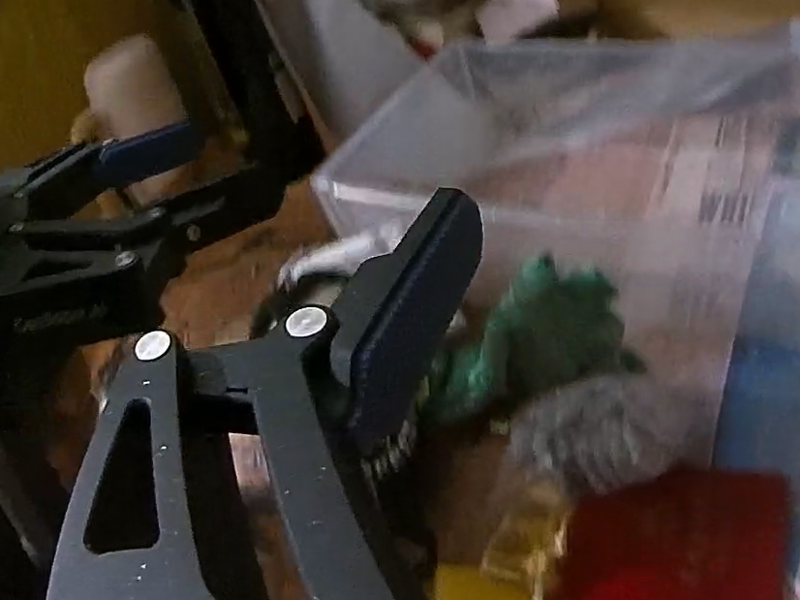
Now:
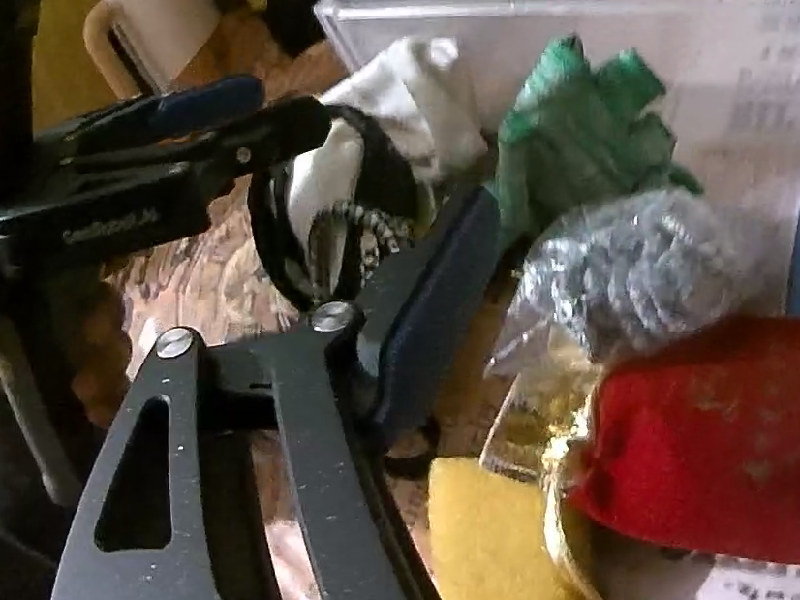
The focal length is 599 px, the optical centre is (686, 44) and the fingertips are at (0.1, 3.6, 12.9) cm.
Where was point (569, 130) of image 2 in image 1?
[541, 323]
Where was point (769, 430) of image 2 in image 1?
[699, 551]
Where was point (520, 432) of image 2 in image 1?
[510, 550]
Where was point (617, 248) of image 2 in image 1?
[582, 415]
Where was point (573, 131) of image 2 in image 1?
[544, 324]
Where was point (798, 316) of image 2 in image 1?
[722, 469]
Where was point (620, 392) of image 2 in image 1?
[585, 523]
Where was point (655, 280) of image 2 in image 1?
[611, 439]
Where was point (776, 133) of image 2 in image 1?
[707, 320]
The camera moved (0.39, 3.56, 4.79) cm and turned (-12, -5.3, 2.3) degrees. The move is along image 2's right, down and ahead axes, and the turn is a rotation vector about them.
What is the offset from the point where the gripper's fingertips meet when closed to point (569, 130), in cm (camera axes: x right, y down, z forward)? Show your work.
In image 1: (541, 323)
Lens distortion: too large to triangulate
Estimated depth ≈ 17.5 cm
Right of the camera = (x − centre x) × depth / focal length = (569 − 686) × 17.5 / 599 = -3.4 cm
Down from the camera = (y − centre y) × depth / focal length = (130 − 44) × 17.5 / 599 = 2.5 cm
Offset = (right, down, depth) − fingertips = (-3.4, 2.5, 17.5) − (0.1, 3.6, 12.9) = (-3.5, -1.1, 4.6) cm
Would closing now pinch that exact spot? no
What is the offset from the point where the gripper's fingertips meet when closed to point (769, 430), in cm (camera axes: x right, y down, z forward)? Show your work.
In image 1: (699, 551)
Lens distortion: too large to triangulate
Estimated depth ≈ 12.2 cm
Right of the camera ≈ 2.0 cm
Down from the camera ≈ 9.3 cm
Offset = (right, down, depth) − fingertips = (2.0, 9.3, 12.2) − (0.1, 3.6, 12.9) = (1.9, 5.7, -0.7) cm
Would closing now pinch that exact spot? no
